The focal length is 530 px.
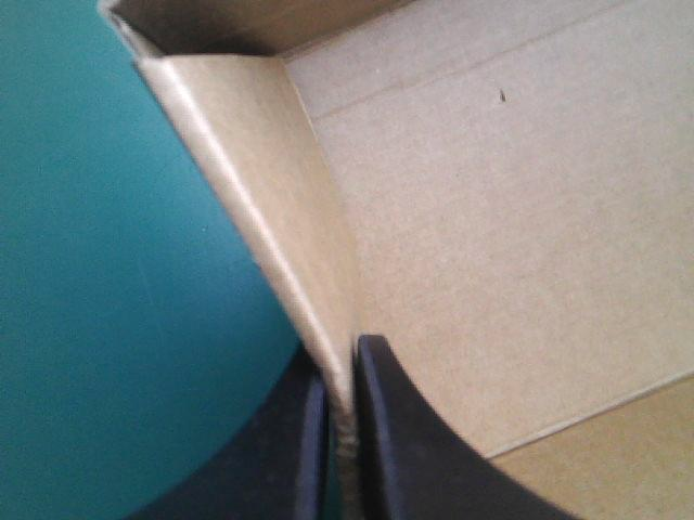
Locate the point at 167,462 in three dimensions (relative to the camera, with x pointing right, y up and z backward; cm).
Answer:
(-9.7, -12.7, -30.0)

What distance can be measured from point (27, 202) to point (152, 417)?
14.3cm

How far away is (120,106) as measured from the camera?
32.4cm

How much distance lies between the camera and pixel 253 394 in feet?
1.009

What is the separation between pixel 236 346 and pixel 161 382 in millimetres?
46

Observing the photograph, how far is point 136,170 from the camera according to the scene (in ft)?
1.049

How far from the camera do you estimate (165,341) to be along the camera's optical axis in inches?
12.12

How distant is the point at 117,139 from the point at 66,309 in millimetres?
103

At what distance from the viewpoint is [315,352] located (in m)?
0.095

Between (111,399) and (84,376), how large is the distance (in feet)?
0.065

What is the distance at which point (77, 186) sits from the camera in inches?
12.44

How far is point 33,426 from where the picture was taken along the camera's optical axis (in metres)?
0.297

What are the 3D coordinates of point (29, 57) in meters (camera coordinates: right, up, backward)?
(-0.187, 0.105, -0.324)

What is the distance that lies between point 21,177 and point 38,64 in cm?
6.9

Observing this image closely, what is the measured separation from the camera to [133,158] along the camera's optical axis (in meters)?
0.321

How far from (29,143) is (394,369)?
0.991ft

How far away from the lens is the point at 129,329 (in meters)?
0.307

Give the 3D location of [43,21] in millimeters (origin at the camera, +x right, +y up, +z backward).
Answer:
(-181, 129, -328)

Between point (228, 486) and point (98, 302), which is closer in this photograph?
point (228, 486)

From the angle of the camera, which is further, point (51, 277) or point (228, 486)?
point (51, 277)

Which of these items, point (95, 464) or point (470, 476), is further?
point (95, 464)
